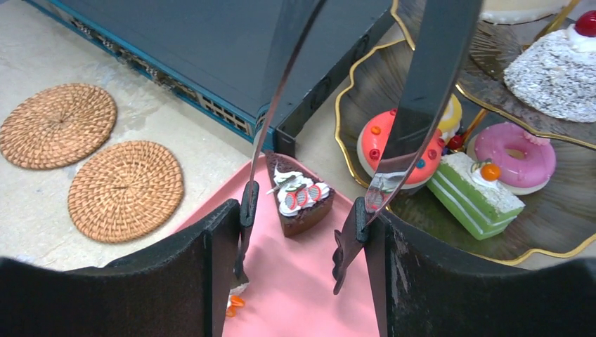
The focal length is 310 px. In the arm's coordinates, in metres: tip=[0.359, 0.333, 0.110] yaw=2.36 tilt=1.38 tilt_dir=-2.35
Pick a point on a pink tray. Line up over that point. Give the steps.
Pink tray: pixel (302, 281)
Spot straight below the gripper: (299, 255)
Gap right in the picture ≈ 0.002 m
Gap up in the picture ≈ -0.019 m
Picture right, in the arm's axes = (cos(yaw), sin(yaw)) = (cos(2.36), sin(2.36)) = (-0.710, 0.704)
Picture up, in the arm's axes = (-sin(yaw), cos(yaw)) = (-0.704, -0.710)
Move = gap right * picture right + gap up * picture up = 0.002 * (-0.710, 0.704) + (-0.019) * (-0.704, -0.710) = (0.012, 0.015) m
New position = tip + move = (0.359, 0.333) + (0.012, 0.015) = (0.371, 0.348) m
Length of the move = sqrt(0.012^2 + 0.015^2) = 0.019 m
Lined up to begin with (within 0.02 m)? 0.019 < 0.02, so yes
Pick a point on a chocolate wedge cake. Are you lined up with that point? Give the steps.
Chocolate wedge cake: pixel (299, 200)
Spot straight below the gripper: (299, 255)
Gap right in the picture ≈ -0.001 m
Gap up in the picture ≈ 0.033 m
Picture right, in the arm's axes = (cos(yaw), sin(yaw)) = (cos(2.36), sin(2.36)) = (-0.710, 0.704)
Picture up, in the arm's axes = (-sin(yaw), cos(yaw)) = (-0.704, -0.710)
Move = gap right * picture right + gap up * picture up = -0.001 * (-0.710, 0.704) + 0.033 * (-0.704, -0.710) = (-0.023, -0.024) m
New position = tip + move = (0.359, 0.333) + (-0.023, -0.024) = (0.336, 0.309) m
Length of the move = sqrt((-0.023)^2 + (-0.024)^2) = 0.033 m
Lined up (within 0.02 m)? 0.033 >= 0.02, so no
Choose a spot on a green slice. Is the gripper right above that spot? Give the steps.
Green slice: pixel (474, 196)
Spot straight below the gripper: (299, 255)
Gap right in the picture ≈ 0.130 m
Gap up in the picture ≈ 0.034 m
Picture right, in the arm's axes = (cos(yaw), sin(yaw)) = (cos(2.36), sin(2.36)) = (-0.710, 0.704)
Picture up, in the arm's axes = (-sin(yaw), cos(yaw)) = (-0.704, -0.710)
Move = gap right * picture right + gap up * picture up = 0.130 * (-0.710, 0.704) + 0.034 * (-0.704, -0.710) = (-0.116, 0.067) m
New position = tip + move = (0.359, 0.333) + (-0.116, 0.067) = (0.243, 0.400) m
Length of the move = sqrt((-0.116)^2 + 0.067^2) = 0.134 m
Lined up (within 0.02 m)? 0.134 >= 0.02, so no
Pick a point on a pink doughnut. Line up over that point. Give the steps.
Pink doughnut: pixel (516, 154)
Spot straight below the gripper: (299, 255)
Gap right in the picture ≈ 0.185 m
Gap up in the picture ≈ 0.079 m
Picture right, in the arm's axes = (cos(yaw), sin(yaw)) = (cos(2.36), sin(2.36)) = (-0.710, 0.704)
Picture up, in the arm's axes = (-sin(yaw), cos(yaw)) = (-0.704, -0.710)
Move = gap right * picture right + gap up * picture up = 0.185 * (-0.710, 0.704) + 0.079 * (-0.704, -0.710) = (-0.187, 0.074) m
New position = tip + move = (0.359, 0.333) + (-0.187, 0.074) = (0.172, 0.407) m
Length of the move = sqrt((-0.187)^2 + 0.074^2) = 0.201 m
Lined up to begin with (within 0.02 m)? 0.201 >= 0.02, so no
